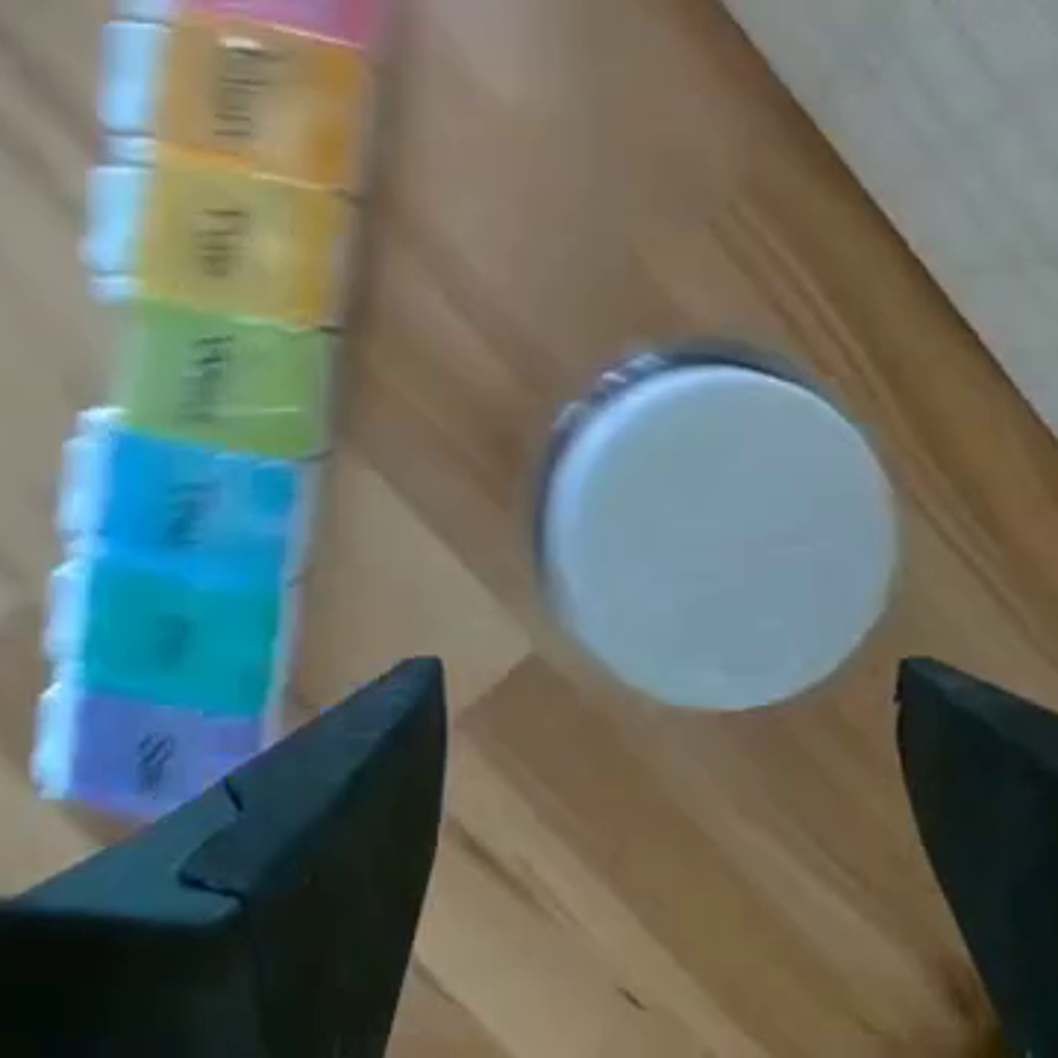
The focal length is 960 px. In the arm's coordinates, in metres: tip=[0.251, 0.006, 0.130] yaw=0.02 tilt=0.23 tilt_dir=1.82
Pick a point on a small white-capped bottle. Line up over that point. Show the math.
Small white-capped bottle: at (712, 536)
Where the gripper would land: (676, 626)
Gap right in the picture ≈ 0.004 m
Gap up in the picture ≈ 0.013 m
Picture right, in the arm's axes = (cos(yaw), sin(yaw)) = (cos(0.02), sin(0.02)) = (1.000, 0.020)
Picture up, in the arm's axes = (-sin(yaw), cos(yaw)) = (-0.020, 1.000)
Move = gap right × picture right + gap up × picture up = 0.004 × (1.000, 0.020) + 0.013 × (-0.020, 1.000) = (0.004, 0.013) m
Goal = tip + move = (0.251, 0.006) + (0.004, 0.013) = (0.255, 0.019) m
Length of the move = √(0.004² + 0.013²) = 0.014 m
Already lined up (within 0.02 m)? 0.014 < 0.02, so yes
